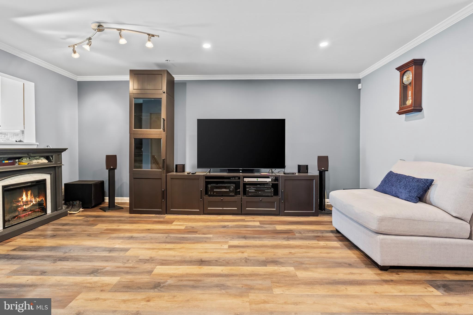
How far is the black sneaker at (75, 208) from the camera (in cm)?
350.4
